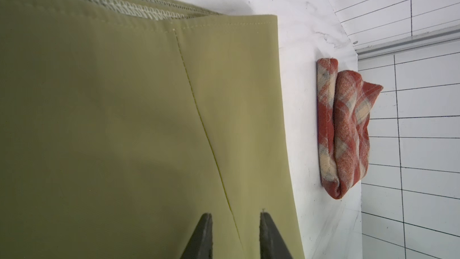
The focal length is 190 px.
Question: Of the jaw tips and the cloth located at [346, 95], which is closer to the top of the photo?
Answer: The cloth located at [346, 95].

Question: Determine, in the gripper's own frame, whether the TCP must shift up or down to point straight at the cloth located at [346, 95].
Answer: Down.

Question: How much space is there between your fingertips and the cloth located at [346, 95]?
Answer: Around 305 mm.

